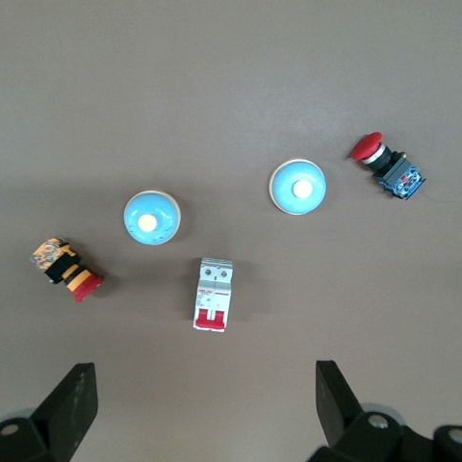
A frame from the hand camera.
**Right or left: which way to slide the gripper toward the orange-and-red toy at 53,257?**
To line up with the orange-and-red toy at 53,257, the gripper must shift left.

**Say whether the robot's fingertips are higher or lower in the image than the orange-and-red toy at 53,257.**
In the image, the robot's fingertips appear lower than the orange-and-red toy at 53,257.

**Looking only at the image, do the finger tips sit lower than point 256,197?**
Yes.

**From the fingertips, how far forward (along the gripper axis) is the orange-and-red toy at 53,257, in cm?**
Moving straight along its axis, the tool tip reaches the level of the orange-and-red toy at 53,257 after 26 centimeters.

